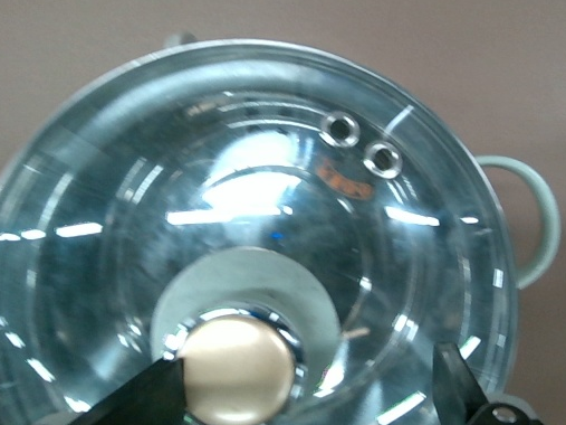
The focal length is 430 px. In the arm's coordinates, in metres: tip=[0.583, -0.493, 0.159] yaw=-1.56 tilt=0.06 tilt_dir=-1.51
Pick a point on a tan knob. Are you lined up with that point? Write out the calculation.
Tan knob: pixel (238, 371)
Where the gripper would land: (306, 352)
Offset right in the image ≈ -0.022 m
Offset up in the image ≈ 0.005 m (measured in the arm's xy plane; from this camera angle, the point appears below the landing spot)
Image right, in the arm's axes = (cos(yaw), sin(yaw)) = (cos(-1.56), sin(-1.56)) = (0.011, -1.000)
Image up, in the arm's axes = (-sin(yaw), cos(yaw)) = (1.000, 0.011)
Move = offset right * image right + offset up * image up = -0.022 * (0.011, -1.000) + 0.005 * (1.000, 0.011) = (0.005, 0.022) m
Target = tip + move = (0.583, -0.493) + (0.005, 0.022) = (0.588, -0.471) m
Length of the move = sqrt(0.005^2 + 0.022^2) = 0.023 m
Lined up (within 0.02 m)? 0.023 >= 0.02, so no
